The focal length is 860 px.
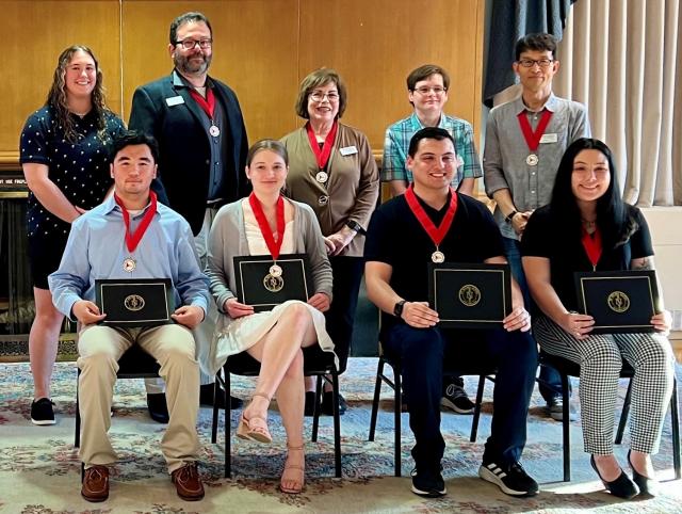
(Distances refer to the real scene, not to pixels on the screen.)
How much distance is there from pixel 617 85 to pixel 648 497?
315 cm

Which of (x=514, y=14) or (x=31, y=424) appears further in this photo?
(x=514, y=14)

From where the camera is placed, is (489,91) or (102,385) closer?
(102,385)

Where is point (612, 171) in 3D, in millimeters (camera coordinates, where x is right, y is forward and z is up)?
(988, 3131, 313)

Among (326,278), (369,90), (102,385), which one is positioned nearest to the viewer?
(102,385)

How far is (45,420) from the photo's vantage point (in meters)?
3.63

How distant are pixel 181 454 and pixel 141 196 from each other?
0.93 metres

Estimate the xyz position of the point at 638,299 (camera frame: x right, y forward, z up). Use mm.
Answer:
(1040, 3000, -147)

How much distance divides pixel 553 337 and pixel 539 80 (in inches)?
47.3

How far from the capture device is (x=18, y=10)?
15.6 ft

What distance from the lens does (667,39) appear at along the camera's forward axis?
5352 mm

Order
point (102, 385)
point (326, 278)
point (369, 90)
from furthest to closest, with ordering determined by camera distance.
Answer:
point (369, 90) → point (326, 278) → point (102, 385)

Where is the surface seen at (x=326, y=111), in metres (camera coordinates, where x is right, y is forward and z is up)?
(-0.06, 3.65, 0.62)

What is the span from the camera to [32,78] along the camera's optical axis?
4.81m

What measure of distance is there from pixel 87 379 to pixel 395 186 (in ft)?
5.59

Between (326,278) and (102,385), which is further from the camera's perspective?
(326,278)

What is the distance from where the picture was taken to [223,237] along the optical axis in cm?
326

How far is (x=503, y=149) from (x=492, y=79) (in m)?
1.41

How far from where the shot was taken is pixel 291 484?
2.89m

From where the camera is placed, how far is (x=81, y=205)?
11.8 ft

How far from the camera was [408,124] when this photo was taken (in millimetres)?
3887

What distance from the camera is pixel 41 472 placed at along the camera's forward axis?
3023mm

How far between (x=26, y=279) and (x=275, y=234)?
235cm
